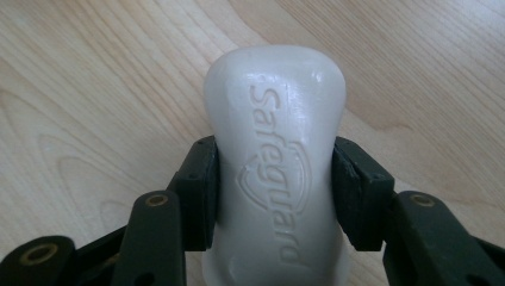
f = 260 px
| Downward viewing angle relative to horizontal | 83° |
